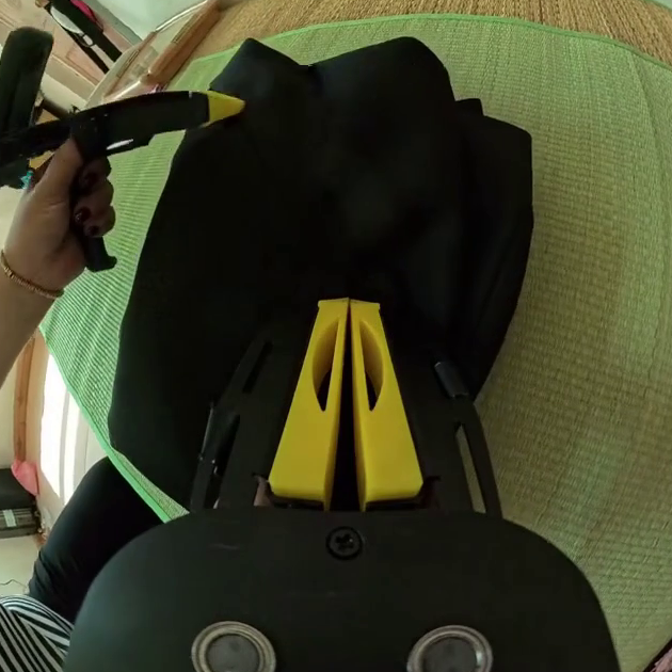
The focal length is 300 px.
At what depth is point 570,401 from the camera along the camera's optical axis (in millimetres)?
225

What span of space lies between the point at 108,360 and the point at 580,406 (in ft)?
2.400

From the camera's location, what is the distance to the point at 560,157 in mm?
242

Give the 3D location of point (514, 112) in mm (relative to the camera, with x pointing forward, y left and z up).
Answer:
(266, -223, 275)

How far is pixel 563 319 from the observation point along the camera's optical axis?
0.235 metres

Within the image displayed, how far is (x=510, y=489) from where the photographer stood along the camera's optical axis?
238 mm

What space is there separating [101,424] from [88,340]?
21.1 cm

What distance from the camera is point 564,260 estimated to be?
0.782 feet

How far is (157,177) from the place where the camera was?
1.748 ft

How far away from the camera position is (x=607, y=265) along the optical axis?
0.217m

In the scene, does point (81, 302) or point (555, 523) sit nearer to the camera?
point (555, 523)

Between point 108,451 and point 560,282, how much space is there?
27.67 inches

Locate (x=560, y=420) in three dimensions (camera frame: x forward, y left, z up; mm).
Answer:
(227, -209, -84)

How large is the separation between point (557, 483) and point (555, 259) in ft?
0.721

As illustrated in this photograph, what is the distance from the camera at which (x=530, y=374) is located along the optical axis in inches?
9.63

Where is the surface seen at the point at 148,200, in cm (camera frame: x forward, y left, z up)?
(53.1, 40.7, 28.4)

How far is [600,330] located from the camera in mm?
219

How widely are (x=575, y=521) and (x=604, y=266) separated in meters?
0.255

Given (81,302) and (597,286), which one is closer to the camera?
(597,286)

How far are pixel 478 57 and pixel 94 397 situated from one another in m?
0.904
